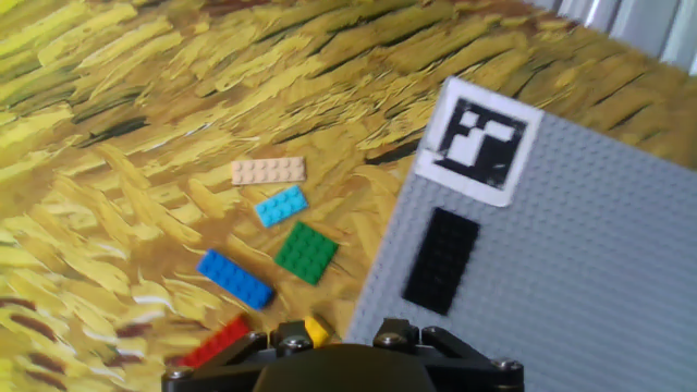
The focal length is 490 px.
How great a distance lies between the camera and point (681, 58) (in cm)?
33.7

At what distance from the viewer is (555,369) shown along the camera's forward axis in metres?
0.315

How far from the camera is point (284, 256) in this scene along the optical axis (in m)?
0.321

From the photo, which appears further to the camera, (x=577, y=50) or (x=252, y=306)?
(x=577, y=50)

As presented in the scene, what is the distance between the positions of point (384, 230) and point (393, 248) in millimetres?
13

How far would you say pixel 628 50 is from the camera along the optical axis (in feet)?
1.108

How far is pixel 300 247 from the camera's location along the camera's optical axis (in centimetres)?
32.2

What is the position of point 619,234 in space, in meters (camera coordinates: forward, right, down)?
(0.322, 0.174, 0.028)

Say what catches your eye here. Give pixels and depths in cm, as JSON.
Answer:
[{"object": "baseplate", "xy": [588, 260], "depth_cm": 32.2}]

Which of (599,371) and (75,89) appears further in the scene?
(75,89)

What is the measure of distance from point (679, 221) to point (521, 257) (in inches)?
4.20

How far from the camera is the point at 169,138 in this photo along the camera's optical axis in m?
0.333

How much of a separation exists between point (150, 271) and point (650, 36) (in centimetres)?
37.3

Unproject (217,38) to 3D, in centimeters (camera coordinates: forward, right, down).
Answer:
(34.0, -9.3, -10.5)

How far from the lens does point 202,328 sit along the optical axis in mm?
321

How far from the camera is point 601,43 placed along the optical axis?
0.338m

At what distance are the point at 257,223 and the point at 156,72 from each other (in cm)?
12.6
